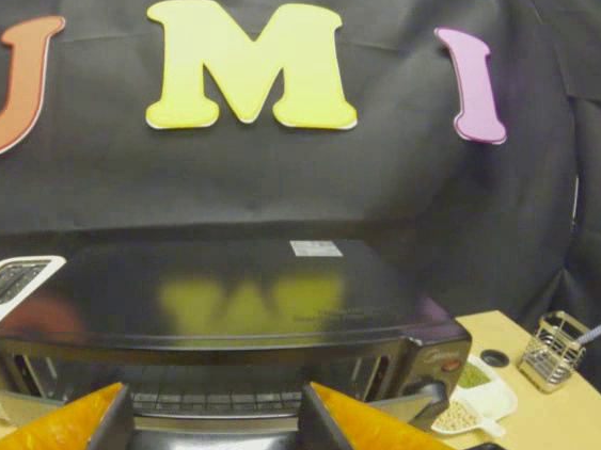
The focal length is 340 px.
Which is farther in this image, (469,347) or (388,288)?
(388,288)

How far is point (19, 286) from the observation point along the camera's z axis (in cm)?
28.2

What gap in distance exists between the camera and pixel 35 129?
428 mm

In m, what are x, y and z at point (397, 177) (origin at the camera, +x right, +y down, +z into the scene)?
(0.185, -0.104, 0.624)

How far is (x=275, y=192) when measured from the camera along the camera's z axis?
572mm

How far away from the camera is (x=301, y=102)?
1.856 ft

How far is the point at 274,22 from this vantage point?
0.53 metres

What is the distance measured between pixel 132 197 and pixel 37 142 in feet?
0.69

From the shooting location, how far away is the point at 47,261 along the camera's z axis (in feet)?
1.20

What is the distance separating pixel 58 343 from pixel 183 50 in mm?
554

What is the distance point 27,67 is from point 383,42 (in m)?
0.67

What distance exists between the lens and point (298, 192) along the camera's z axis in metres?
0.58

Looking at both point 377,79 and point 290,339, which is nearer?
point 290,339

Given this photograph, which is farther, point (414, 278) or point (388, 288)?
point (414, 278)

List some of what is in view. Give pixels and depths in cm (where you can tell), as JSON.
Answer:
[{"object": "wire rack", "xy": [210, 396]}, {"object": "white dish", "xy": [476, 399], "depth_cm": 35.8}, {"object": "toaster oven", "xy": [220, 318], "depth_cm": 21.2}, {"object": "wire holder", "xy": [550, 352]}]

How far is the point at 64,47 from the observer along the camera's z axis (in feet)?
1.38

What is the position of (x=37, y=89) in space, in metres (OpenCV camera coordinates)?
(-0.422, -0.293, 0.416)

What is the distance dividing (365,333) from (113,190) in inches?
18.36
